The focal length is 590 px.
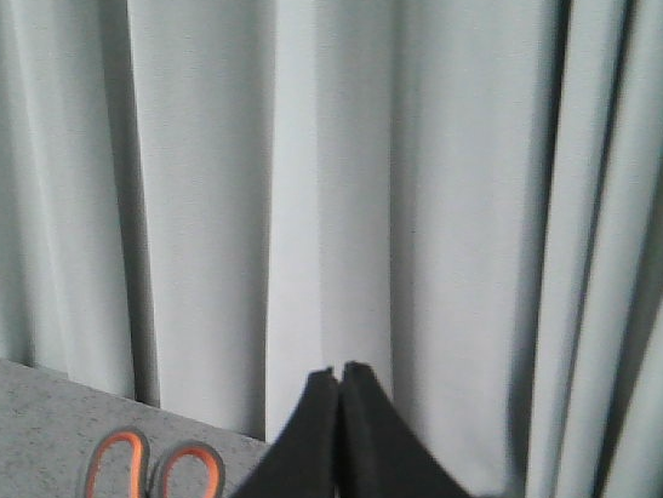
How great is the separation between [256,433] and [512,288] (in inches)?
11.76

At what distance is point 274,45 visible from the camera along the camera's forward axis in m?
0.455

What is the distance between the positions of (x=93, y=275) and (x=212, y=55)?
0.253m

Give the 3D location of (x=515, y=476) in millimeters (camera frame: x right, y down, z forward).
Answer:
(163, 202, 526)

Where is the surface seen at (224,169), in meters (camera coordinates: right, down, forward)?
(-0.091, -0.069, 0.511)

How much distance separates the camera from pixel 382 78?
43.3 cm

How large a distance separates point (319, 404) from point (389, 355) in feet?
1.384

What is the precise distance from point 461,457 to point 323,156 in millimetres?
305

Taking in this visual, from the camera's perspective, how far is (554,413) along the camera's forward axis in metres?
0.462

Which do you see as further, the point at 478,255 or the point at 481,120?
the point at 478,255

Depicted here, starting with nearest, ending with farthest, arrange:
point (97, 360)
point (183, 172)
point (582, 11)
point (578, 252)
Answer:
point (582, 11) < point (578, 252) < point (183, 172) < point (97, 360)

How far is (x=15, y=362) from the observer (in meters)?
0.671

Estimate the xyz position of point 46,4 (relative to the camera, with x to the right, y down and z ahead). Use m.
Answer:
(-0.233, -0.200, 0.494)

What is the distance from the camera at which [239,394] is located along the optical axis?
1.935ft

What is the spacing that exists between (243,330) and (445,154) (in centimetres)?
25.5

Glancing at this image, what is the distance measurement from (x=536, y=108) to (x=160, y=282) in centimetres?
35.6

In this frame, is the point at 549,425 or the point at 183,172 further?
the point at 183,172

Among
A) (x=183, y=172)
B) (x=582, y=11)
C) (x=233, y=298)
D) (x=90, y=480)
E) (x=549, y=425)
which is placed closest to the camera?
(x=90, y=480)

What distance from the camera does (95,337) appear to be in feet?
2.012

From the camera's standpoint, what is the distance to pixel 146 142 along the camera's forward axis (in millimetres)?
492

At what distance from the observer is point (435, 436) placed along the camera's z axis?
54.6 cm

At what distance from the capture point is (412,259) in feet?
1.633

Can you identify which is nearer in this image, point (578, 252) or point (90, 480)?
point (90, 480)
